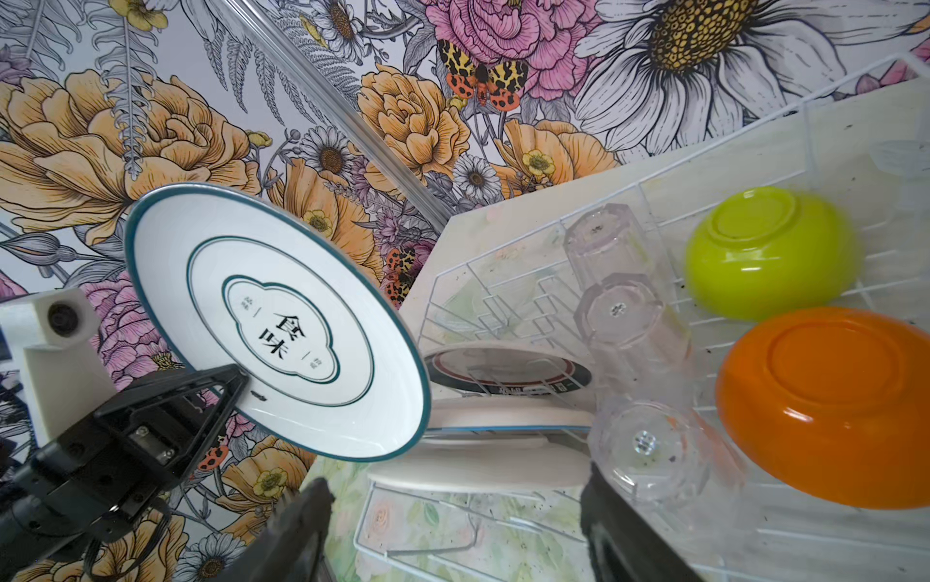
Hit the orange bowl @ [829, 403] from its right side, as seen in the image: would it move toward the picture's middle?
Yes.
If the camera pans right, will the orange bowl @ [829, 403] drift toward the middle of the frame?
Yes.
